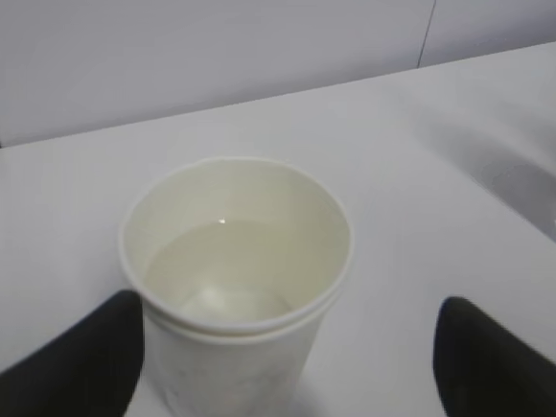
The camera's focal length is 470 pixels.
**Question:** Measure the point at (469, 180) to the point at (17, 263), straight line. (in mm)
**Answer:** 299 mm

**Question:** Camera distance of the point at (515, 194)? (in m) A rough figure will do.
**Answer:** 0.34 m

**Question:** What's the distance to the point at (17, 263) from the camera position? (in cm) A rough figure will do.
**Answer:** 26 cm

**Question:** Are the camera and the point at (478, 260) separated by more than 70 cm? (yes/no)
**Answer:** no

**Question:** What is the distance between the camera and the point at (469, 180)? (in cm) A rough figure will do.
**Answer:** 35 cm

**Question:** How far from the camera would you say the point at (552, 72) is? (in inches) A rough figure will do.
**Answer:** 20 in

